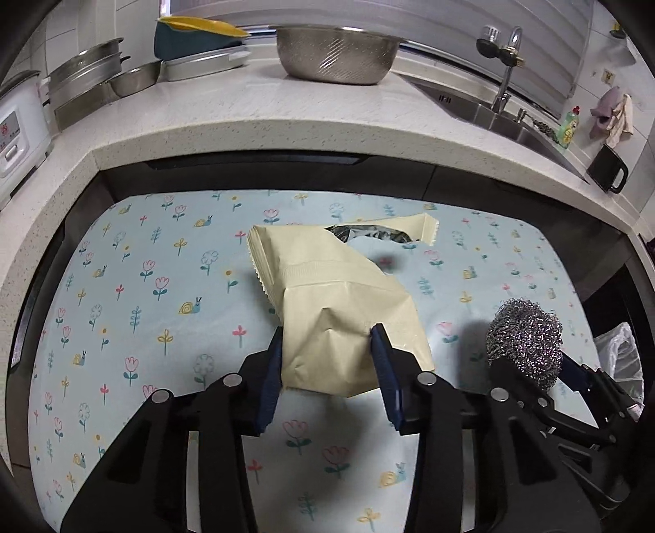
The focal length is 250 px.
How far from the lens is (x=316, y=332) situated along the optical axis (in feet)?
0.350

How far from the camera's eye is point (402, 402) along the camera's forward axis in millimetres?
67

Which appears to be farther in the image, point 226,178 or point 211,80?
point 211,80

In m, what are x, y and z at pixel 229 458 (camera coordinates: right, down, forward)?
(-0.023, 0.045, 0.043)

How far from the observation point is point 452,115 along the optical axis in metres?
0.347

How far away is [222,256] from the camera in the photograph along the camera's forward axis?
0.211 m

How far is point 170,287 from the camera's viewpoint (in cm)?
18.7

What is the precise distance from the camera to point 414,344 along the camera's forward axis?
12.8cm

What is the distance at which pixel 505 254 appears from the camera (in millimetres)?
247

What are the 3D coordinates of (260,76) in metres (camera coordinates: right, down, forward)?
(-0.137, -0.380, 0.388)

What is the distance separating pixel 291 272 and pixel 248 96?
32.5 cm

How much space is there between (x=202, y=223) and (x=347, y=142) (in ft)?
0.606

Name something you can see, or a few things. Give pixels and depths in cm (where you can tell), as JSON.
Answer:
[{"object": "steel colander", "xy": [336, 53], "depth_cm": 31.2}, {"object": "stone counter", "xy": [246, 107], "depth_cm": 26.3}, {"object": "torn cream snack wrapper", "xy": [332, 295], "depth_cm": 10.8}, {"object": "scourer", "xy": [524, 340], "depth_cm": 11.6}, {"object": "rice cooker", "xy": [16, 127]}, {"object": "flowered mat", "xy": [143, 287], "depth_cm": 18.3}]

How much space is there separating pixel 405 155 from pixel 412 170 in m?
0.032

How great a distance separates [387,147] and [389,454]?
0.999 feet

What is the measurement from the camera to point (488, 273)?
0.225 metres

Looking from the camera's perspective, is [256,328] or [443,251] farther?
[443,251]
